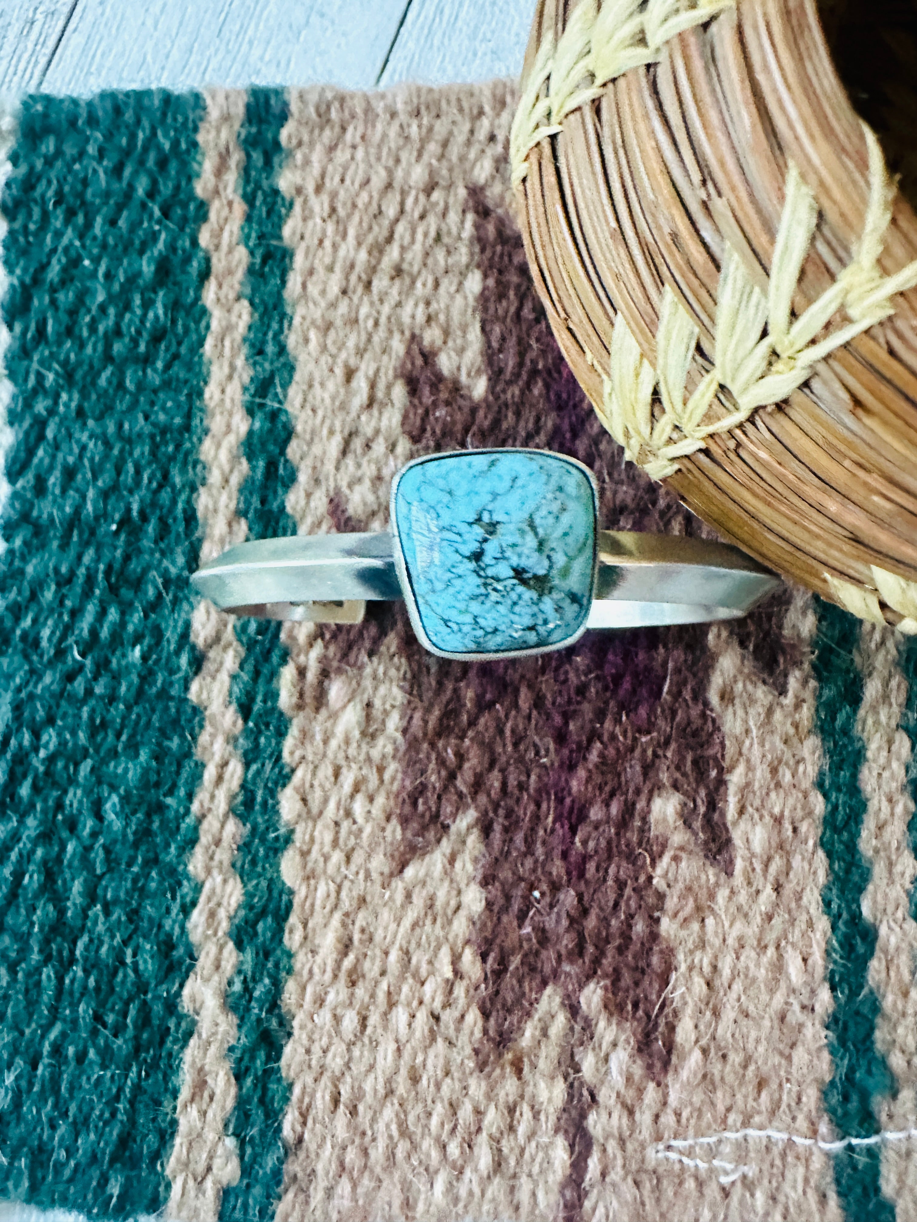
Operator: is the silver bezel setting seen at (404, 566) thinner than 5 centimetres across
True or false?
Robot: true
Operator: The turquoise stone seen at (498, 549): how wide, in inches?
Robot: roughly 0.8 inches
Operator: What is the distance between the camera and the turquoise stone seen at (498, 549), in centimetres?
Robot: roughly 15.7 centimetres
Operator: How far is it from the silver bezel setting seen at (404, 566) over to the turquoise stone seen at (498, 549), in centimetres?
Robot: roughly 0.9 centimetres
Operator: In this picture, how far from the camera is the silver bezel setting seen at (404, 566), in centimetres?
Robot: roughly 15.9 centimetres
